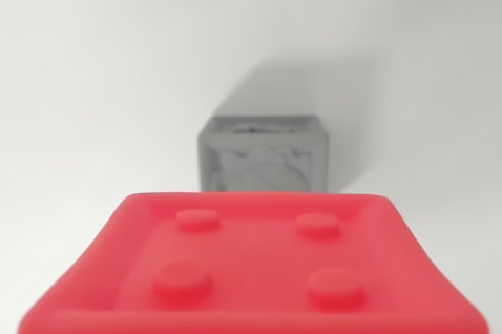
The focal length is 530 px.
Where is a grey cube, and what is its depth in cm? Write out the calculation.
Pixel: (248, 153)
Edge pixels: (200, 153), (327, 153)
Size in pixels = 327 - 200 = 127 px
Real size ≈ 5.2 cm
Depth = focal length * real size / size in pixels = 530 * 5.2 / 127 = 21.7 cm
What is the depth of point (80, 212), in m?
0.284
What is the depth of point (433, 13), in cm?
25.1
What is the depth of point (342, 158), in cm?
27.3
